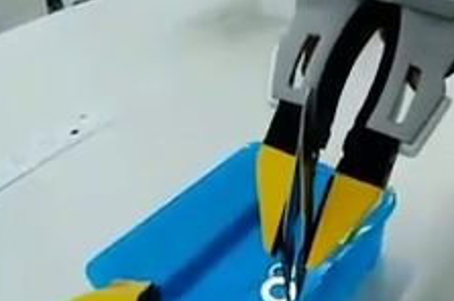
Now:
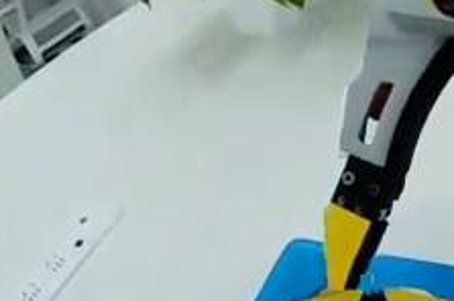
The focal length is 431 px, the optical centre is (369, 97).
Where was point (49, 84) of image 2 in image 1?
[73, 20]
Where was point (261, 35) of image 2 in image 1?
[280, 18]
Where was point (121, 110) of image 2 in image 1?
[140, 48]
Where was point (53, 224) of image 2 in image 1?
[52, 117]
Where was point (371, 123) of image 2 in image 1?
moved
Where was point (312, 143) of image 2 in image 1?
hidden
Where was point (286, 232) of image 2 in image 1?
hidden
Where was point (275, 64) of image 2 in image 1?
hidden
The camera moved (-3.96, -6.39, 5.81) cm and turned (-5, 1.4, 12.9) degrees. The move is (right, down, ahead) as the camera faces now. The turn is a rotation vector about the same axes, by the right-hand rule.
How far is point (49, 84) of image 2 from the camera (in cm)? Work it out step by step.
Match in image 1: (73, 20)
Lens distortion: too large to triangulate
Depth by eye ≈ 68.3 cm
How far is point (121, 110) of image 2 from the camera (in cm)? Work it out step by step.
Match in image 1: (140, 48)
Lens distortion: too large to triangulate
Depth by eye ≈ 54.2 cm
